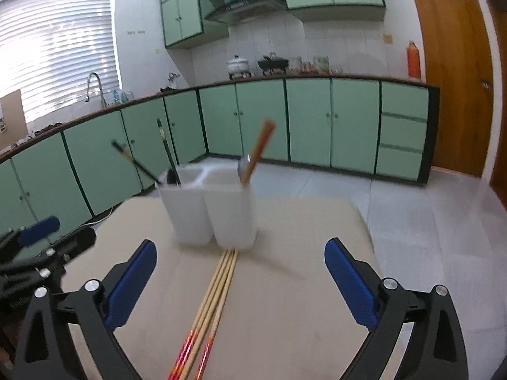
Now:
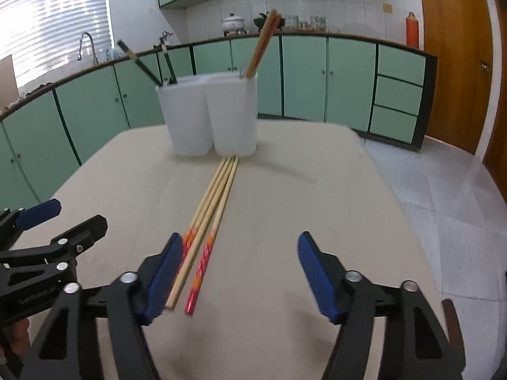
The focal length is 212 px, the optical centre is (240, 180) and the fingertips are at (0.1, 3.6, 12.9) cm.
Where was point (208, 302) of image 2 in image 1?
out of view
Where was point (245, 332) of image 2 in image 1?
out of view
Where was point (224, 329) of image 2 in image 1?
out of view
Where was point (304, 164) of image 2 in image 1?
[300, 258]
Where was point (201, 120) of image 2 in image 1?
[202, 217]
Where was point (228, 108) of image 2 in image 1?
[227, 212]
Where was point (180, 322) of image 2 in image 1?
out of view
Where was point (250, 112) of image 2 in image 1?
[247, 214]
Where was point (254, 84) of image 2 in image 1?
[252, 189]
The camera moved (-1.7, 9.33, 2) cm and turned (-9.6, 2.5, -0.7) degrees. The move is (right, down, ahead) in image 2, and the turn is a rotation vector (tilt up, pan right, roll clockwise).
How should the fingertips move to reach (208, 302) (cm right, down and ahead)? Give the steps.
In image 1: out of view, so can't triangulate
Estimated depth ≈ 14.9 cm
Right of the camera ≈ -2.6 cm
Down from the camera ≈ 9.9 cm
Offset = (right, down, depth) - fingertips = (-2.6, 9.9, 14.9) - (0.1, 3.6, 12.9) = (-2.7, 6.3, 2.0) cm
If I closed now, would that point be between the fingertips? no
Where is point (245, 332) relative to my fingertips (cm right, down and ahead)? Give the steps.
In image 1: out of view, so can't triangulate
Estimated depth ≈ 12.6 cm
Right of the camera ≈ 0.3 cm
Down from the camera ≈ 11.2 cm
Offset = (right, down, depth) - fingertips = (0.3, 11.2, 12.6) - (0.1, 3.6, 12.9) = (0.2, 7.6, -0.3) cm
If I closed now, would that point be between the fingertips? no
